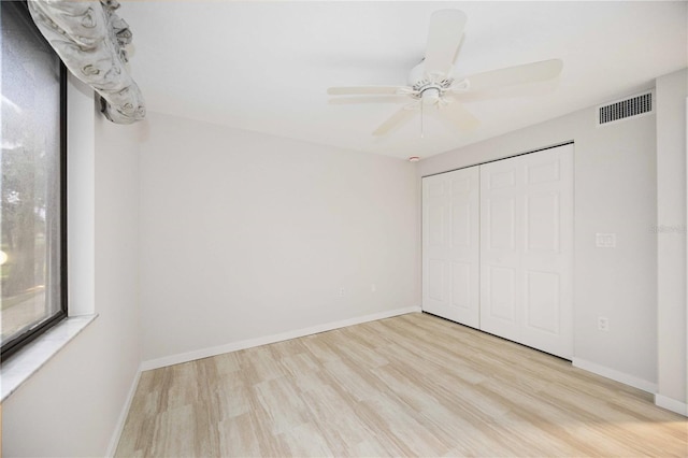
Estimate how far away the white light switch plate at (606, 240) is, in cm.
238.7
